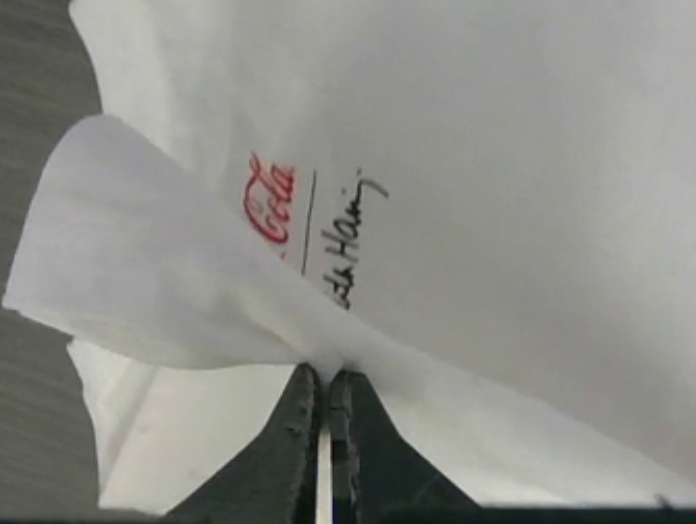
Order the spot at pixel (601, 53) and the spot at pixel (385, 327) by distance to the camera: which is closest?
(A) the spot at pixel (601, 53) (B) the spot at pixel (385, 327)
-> A
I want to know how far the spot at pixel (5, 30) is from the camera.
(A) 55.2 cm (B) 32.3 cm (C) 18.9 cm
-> B
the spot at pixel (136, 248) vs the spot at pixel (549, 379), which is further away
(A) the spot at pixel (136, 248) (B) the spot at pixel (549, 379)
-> B
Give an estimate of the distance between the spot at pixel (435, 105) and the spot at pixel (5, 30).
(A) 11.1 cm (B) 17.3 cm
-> B
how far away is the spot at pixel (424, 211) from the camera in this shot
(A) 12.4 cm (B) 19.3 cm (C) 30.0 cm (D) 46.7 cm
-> C
